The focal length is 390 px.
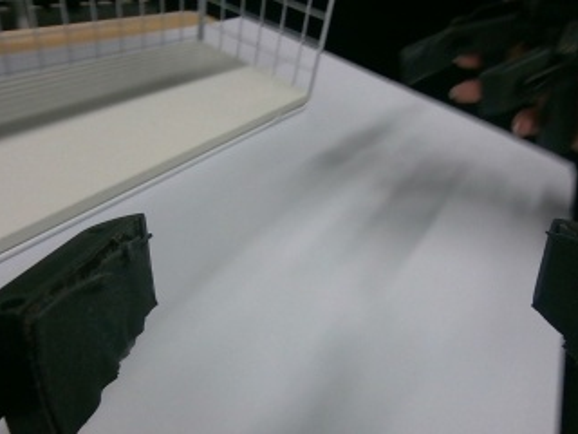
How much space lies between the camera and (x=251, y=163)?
0.318 meters

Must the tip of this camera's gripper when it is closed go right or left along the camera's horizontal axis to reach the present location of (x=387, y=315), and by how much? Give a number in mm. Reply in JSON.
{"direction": "right", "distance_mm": 43}

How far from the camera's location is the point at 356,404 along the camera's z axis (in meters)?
0.185

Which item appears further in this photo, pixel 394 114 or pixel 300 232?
pixel 394 114

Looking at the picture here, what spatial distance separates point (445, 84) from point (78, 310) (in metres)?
0.543

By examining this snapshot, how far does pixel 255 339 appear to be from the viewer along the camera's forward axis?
0.201 metres

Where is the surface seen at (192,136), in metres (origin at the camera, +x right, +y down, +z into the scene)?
(-0.073, -0.061, 0.303)

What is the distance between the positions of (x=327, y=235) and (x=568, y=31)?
0.612ft

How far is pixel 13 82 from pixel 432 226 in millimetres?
344

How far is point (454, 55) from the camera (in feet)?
0.896

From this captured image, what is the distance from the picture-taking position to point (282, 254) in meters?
0.250

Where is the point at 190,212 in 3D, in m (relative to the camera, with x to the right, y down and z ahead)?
(-0.065, -0.003, 0.262)

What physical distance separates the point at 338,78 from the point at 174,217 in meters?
0.327

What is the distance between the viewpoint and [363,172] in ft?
1.118

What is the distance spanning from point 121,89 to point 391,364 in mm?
298

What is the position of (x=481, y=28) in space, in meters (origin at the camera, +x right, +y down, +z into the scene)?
(0.131, -0.128, 0.259)

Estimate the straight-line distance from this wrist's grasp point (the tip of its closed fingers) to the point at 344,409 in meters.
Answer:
0.108

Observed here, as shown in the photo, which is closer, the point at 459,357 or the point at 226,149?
the point at 459,357

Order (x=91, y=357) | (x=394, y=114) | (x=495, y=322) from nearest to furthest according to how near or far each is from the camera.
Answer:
(x=91, y=357), (x=495, y=322), (x=394, y=114)

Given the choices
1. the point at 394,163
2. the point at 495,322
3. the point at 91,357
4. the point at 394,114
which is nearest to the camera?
the point at 91,357

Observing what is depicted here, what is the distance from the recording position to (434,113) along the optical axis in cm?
47.7

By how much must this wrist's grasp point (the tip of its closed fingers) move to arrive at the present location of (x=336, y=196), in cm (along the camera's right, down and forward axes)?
(2.3, -2.4, 19.4)

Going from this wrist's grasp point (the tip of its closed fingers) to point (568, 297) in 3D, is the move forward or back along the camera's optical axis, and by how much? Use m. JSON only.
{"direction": "back", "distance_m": 0.036}

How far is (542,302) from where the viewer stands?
0.083m

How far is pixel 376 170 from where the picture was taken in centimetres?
34.6

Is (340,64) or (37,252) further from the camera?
(340,64)

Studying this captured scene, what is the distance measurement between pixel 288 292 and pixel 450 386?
0.328 feet
